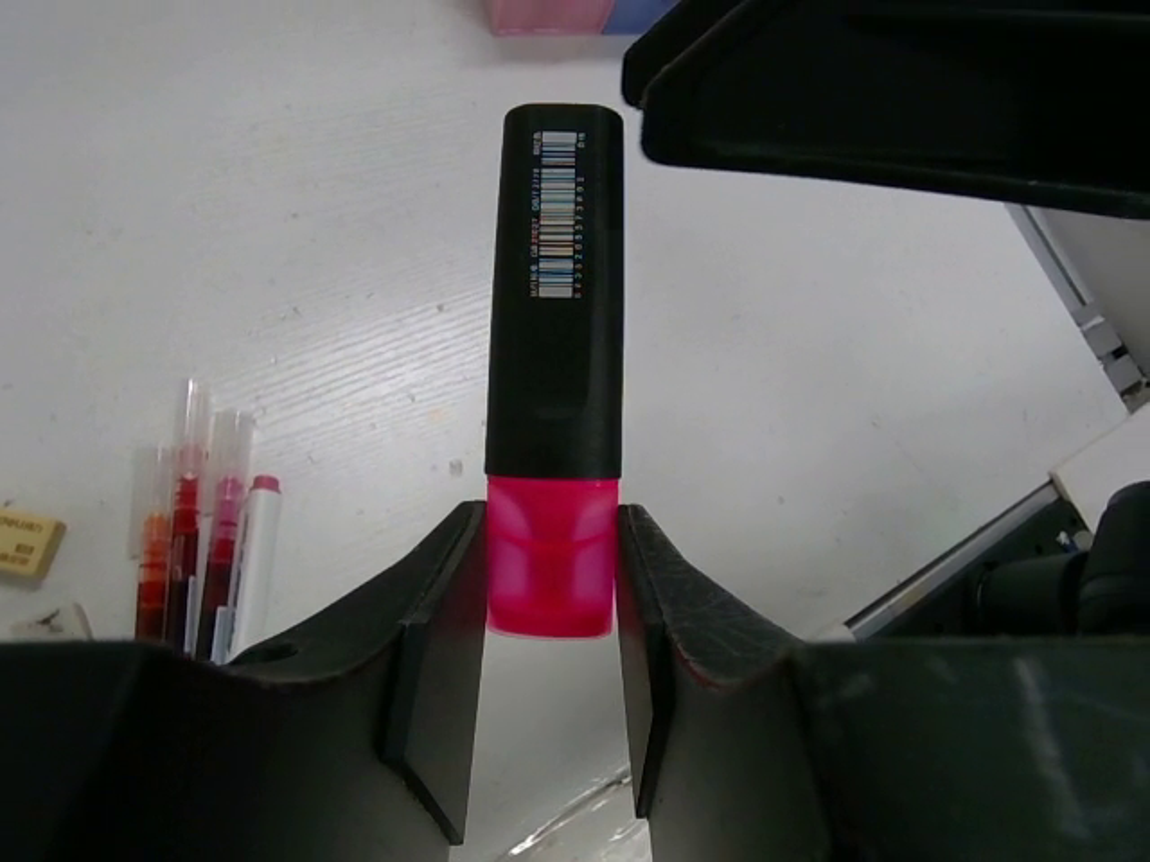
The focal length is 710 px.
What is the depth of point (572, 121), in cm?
13.5
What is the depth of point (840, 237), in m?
0.458
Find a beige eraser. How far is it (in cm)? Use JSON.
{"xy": [29, 537], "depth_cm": 26.0}
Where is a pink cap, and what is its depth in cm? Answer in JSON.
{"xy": [552, 528], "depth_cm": 13.3}
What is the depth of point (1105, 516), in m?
0.327
